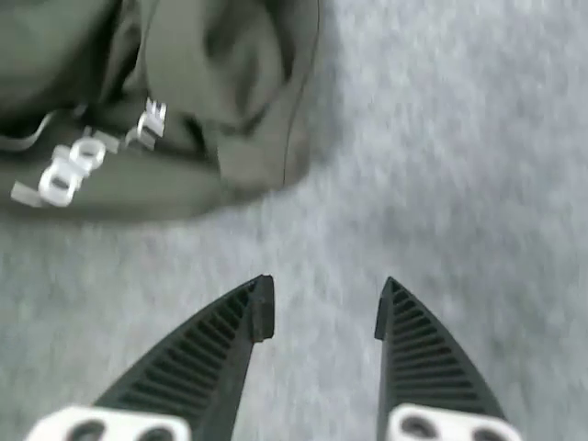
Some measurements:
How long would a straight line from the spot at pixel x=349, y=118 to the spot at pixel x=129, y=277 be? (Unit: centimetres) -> About 13.5 cm apart.
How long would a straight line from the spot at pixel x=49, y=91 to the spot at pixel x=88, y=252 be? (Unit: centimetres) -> About 7.6 cm apart.
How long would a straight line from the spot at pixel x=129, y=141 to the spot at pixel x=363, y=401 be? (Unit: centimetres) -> About 17.6 cm apart.
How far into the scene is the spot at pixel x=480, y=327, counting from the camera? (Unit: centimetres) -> It's about 22.0 cm away.
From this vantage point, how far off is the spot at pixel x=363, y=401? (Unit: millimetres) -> That's 218 mm.
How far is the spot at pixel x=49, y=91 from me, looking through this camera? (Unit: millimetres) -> Approximately 187 mm.
